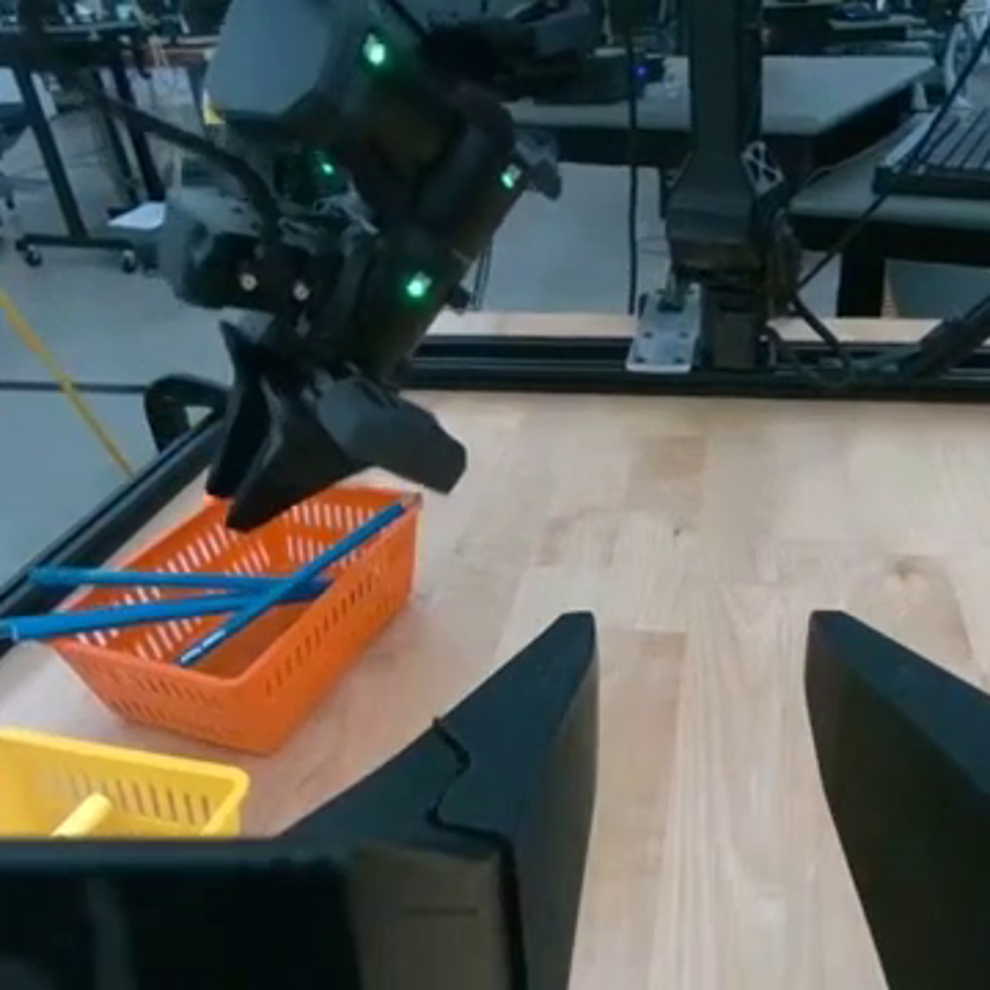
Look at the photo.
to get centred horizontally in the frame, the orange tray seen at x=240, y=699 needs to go right.
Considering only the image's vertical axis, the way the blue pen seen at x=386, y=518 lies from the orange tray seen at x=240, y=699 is up.
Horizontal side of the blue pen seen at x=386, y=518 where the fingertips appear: right
